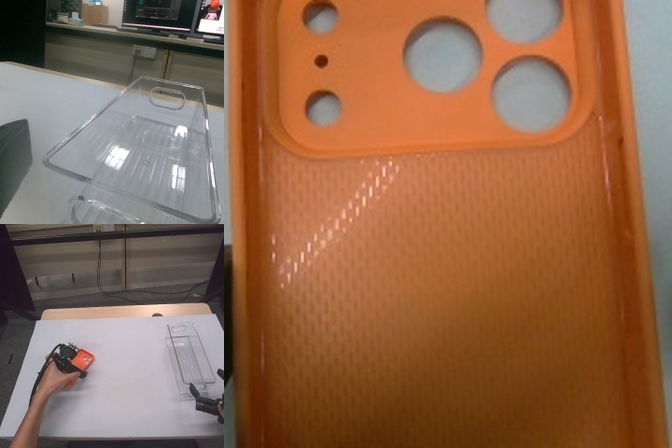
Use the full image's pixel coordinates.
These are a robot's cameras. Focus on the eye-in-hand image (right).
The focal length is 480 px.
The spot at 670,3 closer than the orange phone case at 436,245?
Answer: no
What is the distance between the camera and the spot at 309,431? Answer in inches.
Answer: Estimated at 3.3 inches.
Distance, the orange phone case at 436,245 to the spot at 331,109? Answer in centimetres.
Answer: Roughly 3.4 centimetres in a straight line.
